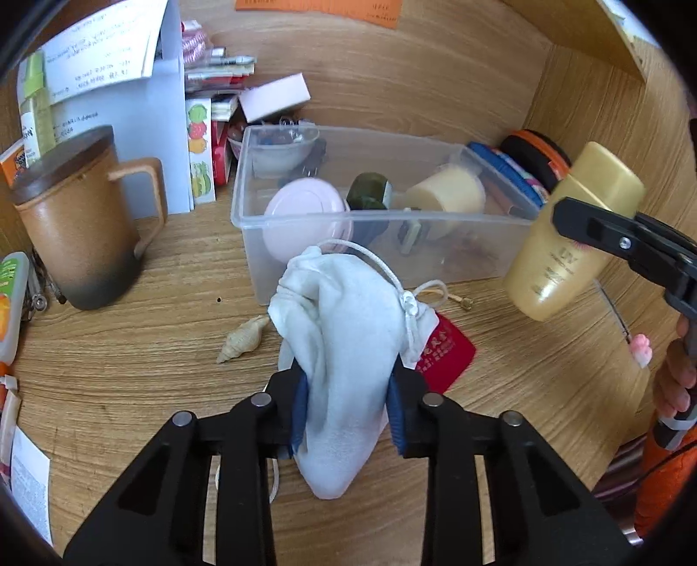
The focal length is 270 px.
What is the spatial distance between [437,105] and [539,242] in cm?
34.6

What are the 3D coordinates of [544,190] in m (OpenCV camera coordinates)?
(0.309, -0.145, 0.320)

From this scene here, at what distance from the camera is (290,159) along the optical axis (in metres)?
0.25

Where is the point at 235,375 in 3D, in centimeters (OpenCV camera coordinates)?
(-6.5, 5.4, 13.8)

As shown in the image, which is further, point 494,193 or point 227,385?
point 494,193

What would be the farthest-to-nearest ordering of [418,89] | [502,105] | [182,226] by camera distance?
[502,105], [418,89], [182,226]

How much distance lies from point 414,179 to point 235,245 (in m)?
0.22

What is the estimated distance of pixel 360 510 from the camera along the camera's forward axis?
0.324ft

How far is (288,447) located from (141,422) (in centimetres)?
11.1

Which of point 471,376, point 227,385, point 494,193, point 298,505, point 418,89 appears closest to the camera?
point 298,505

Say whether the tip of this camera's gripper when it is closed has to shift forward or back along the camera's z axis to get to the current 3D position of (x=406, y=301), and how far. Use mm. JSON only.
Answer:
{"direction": "back", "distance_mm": 23}

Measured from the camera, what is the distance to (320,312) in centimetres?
10.0

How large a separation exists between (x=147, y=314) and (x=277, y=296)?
119mm

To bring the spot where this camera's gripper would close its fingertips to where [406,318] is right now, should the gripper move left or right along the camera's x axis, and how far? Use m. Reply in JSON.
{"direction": "right", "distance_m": 0.023}

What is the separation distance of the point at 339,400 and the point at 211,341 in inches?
4.13

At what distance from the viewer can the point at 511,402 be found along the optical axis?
0.15 metres

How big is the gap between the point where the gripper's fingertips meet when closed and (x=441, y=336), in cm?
6.7

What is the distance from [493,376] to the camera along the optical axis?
0.17 metres

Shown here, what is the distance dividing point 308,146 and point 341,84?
0.447ft

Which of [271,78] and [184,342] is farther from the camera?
[271,78]

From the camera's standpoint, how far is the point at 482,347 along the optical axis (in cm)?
18.2

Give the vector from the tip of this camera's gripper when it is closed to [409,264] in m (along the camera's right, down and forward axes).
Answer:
(0.043, -0.047, 0.051)

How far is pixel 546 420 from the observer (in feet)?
0.47

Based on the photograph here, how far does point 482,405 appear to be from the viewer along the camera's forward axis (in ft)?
0.49

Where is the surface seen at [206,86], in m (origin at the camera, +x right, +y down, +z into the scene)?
(-0.124, -0.171, 0.163)

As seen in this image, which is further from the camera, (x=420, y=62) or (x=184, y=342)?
(x=420, y=62)

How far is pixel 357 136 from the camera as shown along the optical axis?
246 mm
